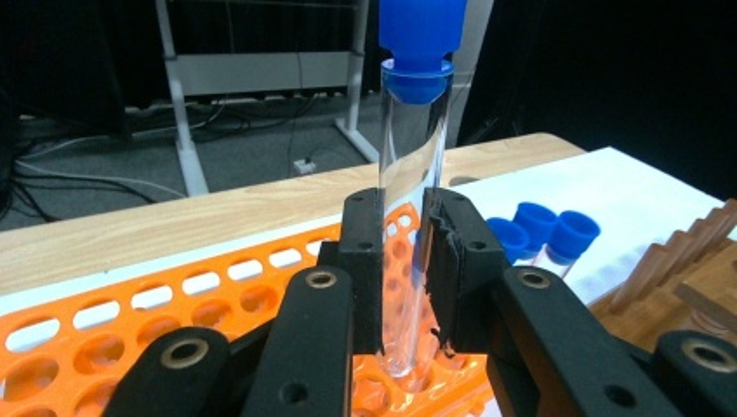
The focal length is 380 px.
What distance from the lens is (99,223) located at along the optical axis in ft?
1.027

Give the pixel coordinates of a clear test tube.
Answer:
(412,165)

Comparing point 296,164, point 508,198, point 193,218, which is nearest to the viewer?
point 193,218

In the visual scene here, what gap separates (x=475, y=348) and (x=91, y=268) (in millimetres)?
295

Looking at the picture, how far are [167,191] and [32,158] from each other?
22.67 inches

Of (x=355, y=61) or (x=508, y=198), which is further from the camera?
(x=355, y=61)

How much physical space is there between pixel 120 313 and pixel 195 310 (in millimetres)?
32

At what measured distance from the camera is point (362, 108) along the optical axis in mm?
2215

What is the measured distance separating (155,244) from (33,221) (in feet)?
4.059

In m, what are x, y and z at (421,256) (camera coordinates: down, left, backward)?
(0.011, -0.012, -0.085)

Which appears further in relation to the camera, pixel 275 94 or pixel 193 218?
pixel 275 94

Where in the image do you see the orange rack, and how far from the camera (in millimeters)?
(176,289), 186 millimeters

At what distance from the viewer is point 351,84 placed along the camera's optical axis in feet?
5.638

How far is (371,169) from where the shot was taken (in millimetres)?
443

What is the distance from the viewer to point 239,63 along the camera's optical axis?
1501mm

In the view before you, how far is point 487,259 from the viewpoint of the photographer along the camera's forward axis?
73 millimetres

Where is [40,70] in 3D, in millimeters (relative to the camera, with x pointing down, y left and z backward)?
(-499, 1176, -1344)

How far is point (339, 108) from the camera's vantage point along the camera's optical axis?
216.4cm

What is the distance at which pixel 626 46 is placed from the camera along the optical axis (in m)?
0.972
